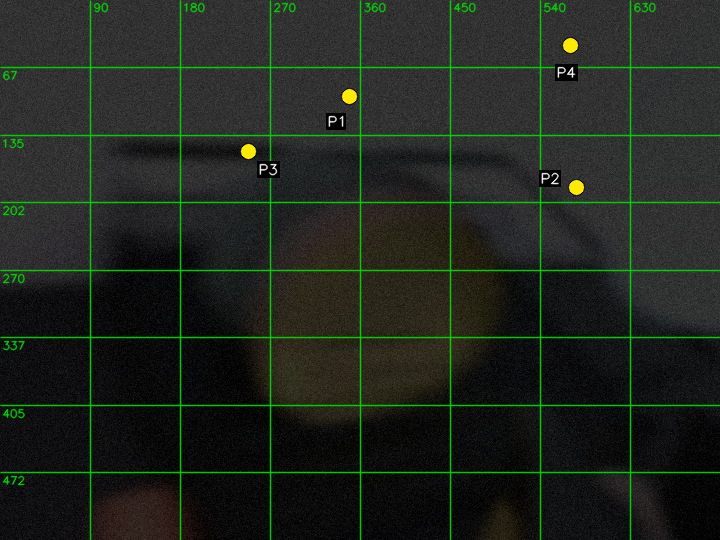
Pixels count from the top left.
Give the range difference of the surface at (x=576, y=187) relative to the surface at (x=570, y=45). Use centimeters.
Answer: 12.2
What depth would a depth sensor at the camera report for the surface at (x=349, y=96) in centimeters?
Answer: 62.2
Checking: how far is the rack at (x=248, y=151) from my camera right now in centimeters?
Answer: 62.0
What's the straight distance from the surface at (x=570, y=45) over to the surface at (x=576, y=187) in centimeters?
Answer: 17.9
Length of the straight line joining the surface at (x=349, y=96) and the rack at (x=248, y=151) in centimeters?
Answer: 10.5
